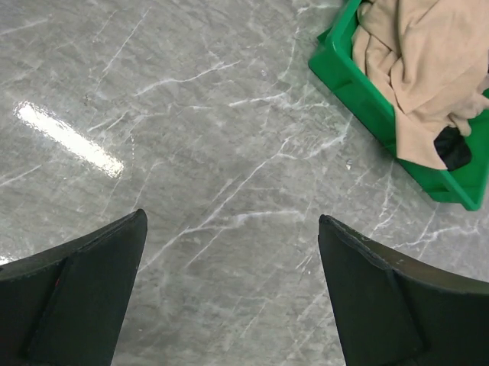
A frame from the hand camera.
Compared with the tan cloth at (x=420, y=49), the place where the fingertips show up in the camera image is lower.
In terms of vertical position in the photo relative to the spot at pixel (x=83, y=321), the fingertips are further up.
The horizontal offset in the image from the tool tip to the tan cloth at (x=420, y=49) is 0.243 m to the right.
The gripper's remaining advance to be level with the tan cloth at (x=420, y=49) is 0.321 m.
